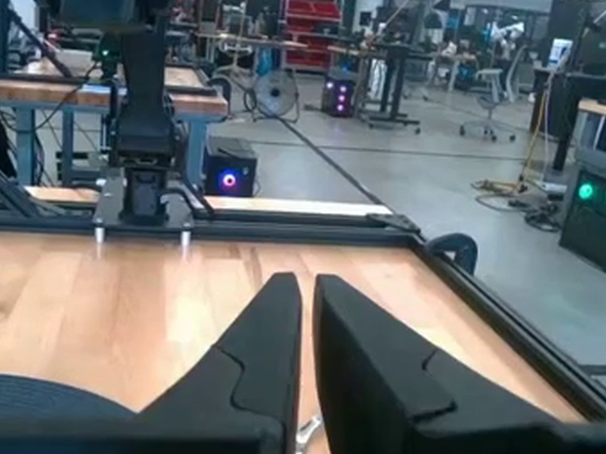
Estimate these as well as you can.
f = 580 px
The distance between the lens and point [526, 340] is 59 centimeters.
Point [407, 289] sits 71 centimeters from the camera.
The distance from the camera to point [61, 364] is 46 centimeters.
Looking through the camera, point [592, 328] is about 273 centimeters away.
distance from point [428, 8] to point [583, 278] is roughly 290 centimeters
distance from point [526, 340] to point [407, 289] is roughly 15 centimeters
From where the picture was taken, point [350, 403] is about 8 centimeters away.
Measured from the camera, point [583, 278] is 329 centimeters away.
